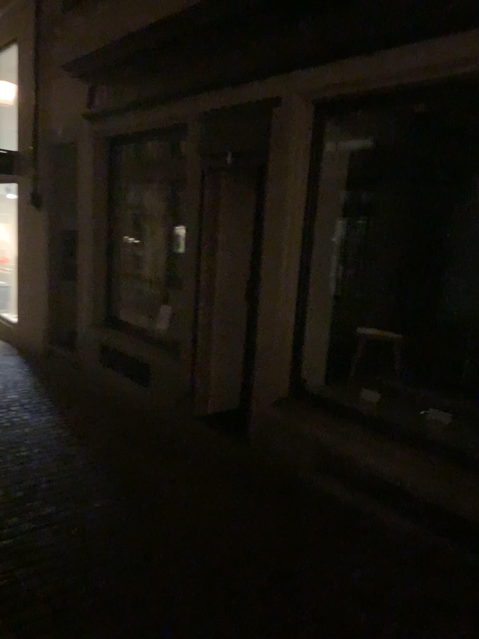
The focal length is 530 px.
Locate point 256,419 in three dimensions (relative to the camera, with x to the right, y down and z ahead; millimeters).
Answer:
(134, 774, 3857)

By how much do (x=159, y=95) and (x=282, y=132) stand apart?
1.69 metres

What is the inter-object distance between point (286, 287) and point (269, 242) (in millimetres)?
334

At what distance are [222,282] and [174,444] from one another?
1422 mm

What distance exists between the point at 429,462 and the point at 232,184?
270 centimetres

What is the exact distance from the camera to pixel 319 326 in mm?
3938

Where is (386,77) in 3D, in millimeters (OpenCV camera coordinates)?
(808, -1281, 2900)

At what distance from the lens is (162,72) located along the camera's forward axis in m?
4.60

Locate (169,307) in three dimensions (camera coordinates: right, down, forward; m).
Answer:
(-0.62, -0.05, 4.77)

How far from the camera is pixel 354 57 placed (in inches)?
120

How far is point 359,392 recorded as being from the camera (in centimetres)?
391

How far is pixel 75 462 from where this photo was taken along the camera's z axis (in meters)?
3.73

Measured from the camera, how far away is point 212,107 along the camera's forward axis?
395 cm

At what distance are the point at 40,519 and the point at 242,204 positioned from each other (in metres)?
2.86

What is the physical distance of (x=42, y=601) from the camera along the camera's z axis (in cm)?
229

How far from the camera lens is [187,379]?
4.62 meters

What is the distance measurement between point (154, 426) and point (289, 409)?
4.51 feet

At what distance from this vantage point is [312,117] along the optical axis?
3498mm
